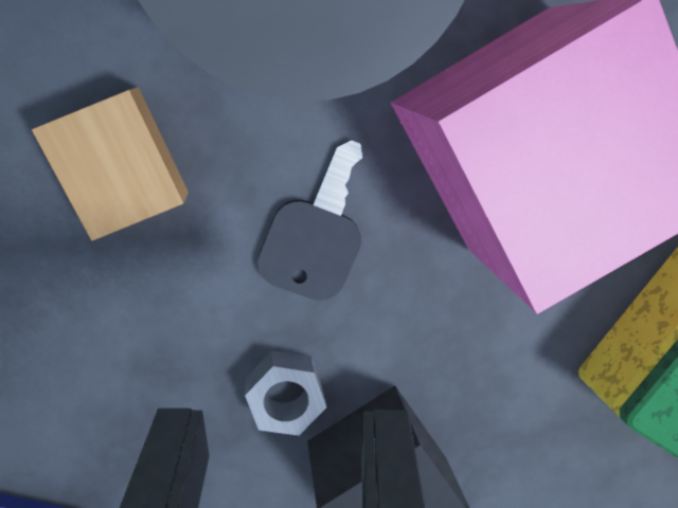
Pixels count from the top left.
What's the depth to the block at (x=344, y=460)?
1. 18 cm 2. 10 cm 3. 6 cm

1

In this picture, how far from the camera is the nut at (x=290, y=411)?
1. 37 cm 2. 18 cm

2

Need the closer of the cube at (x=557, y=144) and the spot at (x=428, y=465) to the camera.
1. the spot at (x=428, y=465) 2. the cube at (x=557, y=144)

2

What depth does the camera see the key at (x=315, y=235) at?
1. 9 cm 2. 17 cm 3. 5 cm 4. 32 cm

2

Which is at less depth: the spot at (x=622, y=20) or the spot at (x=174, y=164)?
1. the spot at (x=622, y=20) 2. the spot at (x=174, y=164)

1

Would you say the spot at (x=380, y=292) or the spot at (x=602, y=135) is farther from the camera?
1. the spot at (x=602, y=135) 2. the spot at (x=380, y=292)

2

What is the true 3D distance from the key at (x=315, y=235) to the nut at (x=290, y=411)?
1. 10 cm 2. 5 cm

2

